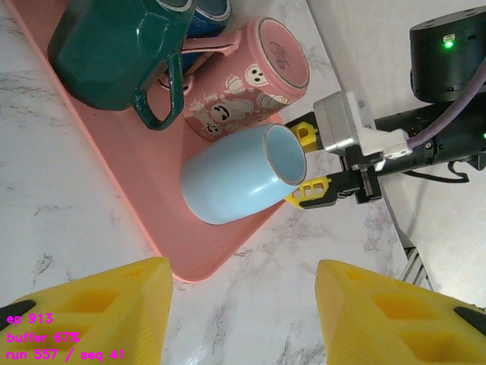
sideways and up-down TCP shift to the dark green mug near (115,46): Left: 9.1 cm and up: 5.4 cm
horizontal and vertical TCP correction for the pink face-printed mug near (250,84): Right: 0.3 cm and up: 1.7 cm
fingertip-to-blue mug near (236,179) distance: 16.2 cm
